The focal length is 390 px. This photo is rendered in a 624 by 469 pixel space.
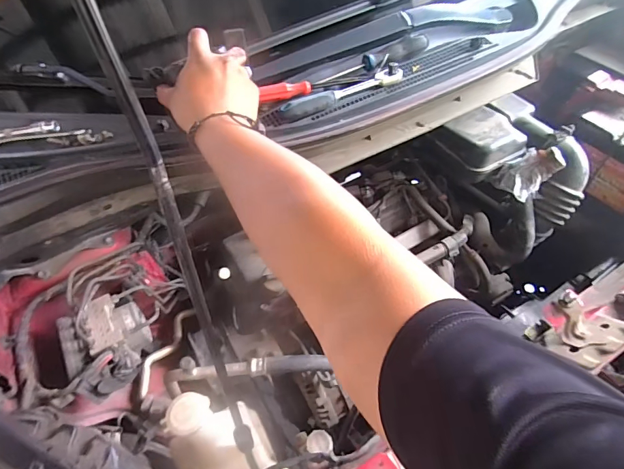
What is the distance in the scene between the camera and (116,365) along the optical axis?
568mm

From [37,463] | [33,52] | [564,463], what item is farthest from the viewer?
[33,52]

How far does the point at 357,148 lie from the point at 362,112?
0.242ft

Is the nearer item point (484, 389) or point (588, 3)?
point (484, 389)

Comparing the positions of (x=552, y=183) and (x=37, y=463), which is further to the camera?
(x=552, y=183)

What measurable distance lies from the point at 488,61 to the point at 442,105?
0.303ft

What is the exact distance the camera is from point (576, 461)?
0.147 metres

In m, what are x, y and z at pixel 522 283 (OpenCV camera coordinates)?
(0.671, 0.157, 1.252)

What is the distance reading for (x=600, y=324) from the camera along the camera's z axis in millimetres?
543

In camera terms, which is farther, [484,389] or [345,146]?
[345,146]

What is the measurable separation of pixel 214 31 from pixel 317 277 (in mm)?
2070

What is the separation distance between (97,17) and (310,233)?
171 millimetres

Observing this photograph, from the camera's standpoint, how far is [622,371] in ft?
1.613

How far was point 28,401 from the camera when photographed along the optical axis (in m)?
0.527

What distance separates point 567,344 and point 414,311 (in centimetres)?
43.9

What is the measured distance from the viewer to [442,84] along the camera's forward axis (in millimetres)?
583

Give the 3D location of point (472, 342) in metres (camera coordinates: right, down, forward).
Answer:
(0.082, 0.055, 0.202)

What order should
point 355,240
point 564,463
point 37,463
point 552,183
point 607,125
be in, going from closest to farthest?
point 564,463 → point 355,240 → point 37,463 → point 552,183 → point 607,125

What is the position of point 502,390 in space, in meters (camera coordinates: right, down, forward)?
(0.086, 0.071, 0.178)

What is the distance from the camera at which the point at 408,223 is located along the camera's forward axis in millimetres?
800

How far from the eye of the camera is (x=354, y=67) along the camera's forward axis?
0.596 metres

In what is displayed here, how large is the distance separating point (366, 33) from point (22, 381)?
69.9 centimetres

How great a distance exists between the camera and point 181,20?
1865 mm
